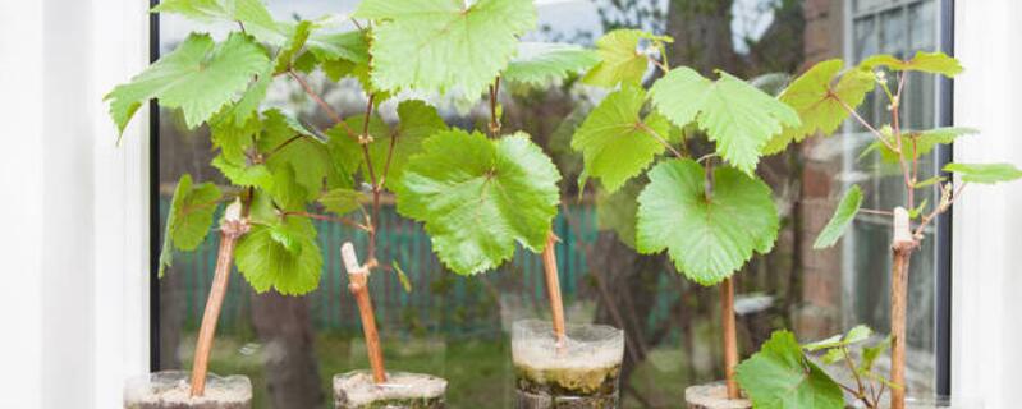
Q: Tell me the distance between point (179, 280) and the green grape leaf @ (480, 197).
[a] 39cm
[b] 55cm
A: a
Q: Please give distance of point (183, 168) from point (678, 344).
[a] 23cm
[b] 47cm
A: b
Q: Checking: how far is the green grape leaf @ (480, 197) from my camera right now?
[a] 30cm
[b] 16cm
[c] 57cm
[d] 109cm
A: d
Q: Compute the depth of point (678, 344) in camera coordinates.
[a] 93cm
[b] 131cm
[c] 186cm
A: b
